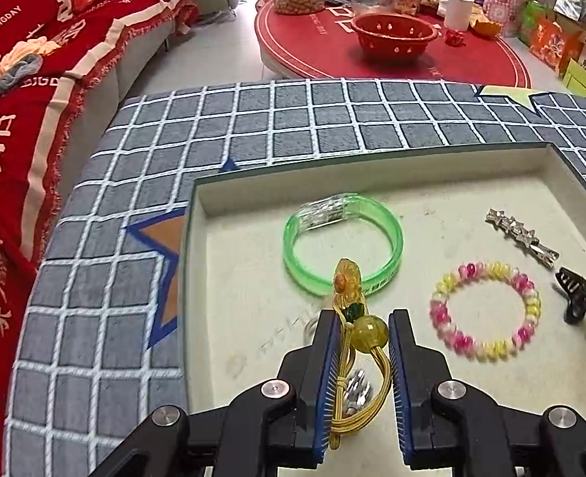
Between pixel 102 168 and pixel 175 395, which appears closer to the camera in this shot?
pixel 175 395

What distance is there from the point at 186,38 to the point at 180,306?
7.630 feet

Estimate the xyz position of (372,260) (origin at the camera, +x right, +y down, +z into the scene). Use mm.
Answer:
(50, 14, 221)

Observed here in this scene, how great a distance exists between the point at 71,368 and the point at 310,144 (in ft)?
0.846

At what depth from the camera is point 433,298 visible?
19.3 centimetres

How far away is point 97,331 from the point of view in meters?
0.210

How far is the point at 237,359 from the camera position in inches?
7.50

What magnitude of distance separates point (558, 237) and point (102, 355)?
1.097ft

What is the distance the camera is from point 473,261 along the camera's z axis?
0.696 feet

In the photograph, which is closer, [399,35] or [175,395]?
[175,395]

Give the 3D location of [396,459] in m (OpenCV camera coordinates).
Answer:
(0.045, 0.110, 0.147)

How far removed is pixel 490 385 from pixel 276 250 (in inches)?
6.06

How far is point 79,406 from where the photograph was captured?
0.584ft

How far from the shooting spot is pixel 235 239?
0.243 metres

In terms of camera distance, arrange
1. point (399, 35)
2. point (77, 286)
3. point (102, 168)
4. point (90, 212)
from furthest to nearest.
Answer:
point (399, 35) > point (102, 168) > point (90, 212) > point (77, 286)

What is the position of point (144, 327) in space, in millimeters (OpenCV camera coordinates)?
(-96, 55, 210)

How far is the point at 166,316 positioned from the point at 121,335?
35 mm

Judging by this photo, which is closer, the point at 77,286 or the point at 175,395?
the point at 175,395

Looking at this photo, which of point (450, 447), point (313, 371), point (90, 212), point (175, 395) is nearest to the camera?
point (450, 447)

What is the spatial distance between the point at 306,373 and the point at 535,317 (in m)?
0.164

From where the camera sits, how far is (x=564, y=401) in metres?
0.146

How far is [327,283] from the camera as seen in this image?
8.01 inches

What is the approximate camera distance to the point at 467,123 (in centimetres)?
31.4
